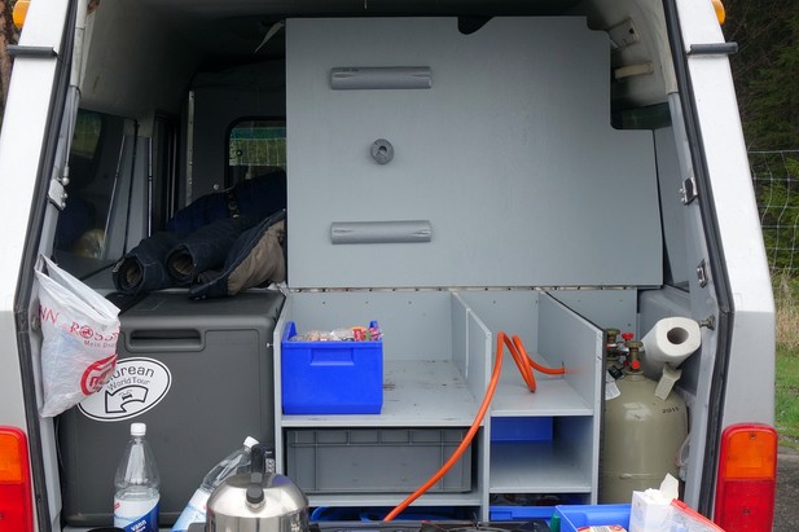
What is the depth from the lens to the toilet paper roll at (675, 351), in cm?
244.0
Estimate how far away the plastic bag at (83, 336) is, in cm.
235.0
